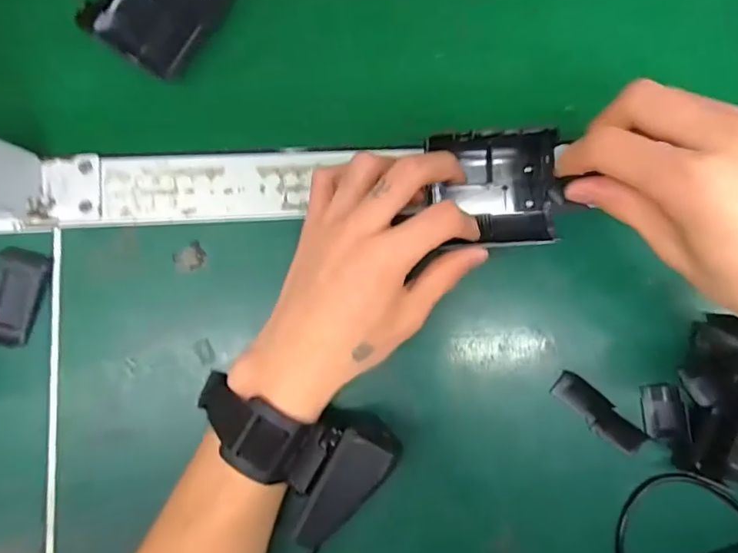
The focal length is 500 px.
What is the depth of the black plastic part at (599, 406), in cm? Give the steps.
Edges: (558, 377), (638, 449)
Real size ≈ 6.6 cm
Size in the image = √((638 − 558)² + (449 − 377)²) = 108 px
Depth = focal length × real size / size in the image = 500 × 6.6 / 108 = 30.6 cm
